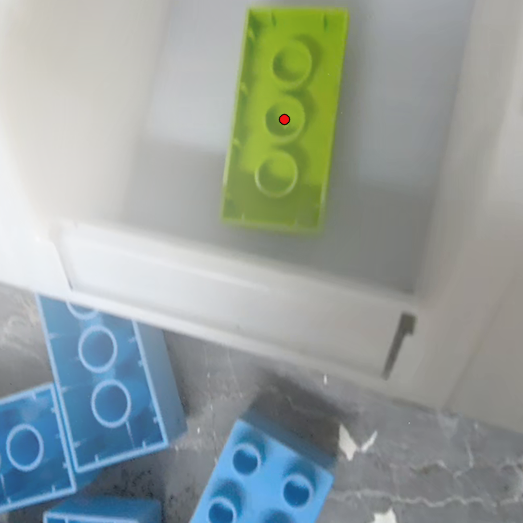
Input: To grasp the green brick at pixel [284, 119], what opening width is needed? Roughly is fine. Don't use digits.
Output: Thirty-two millimetres.
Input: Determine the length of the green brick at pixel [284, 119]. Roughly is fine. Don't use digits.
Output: Sixty-five millimetres.
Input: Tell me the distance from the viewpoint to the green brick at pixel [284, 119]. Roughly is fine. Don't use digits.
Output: One hundred sixty-four millimetres.
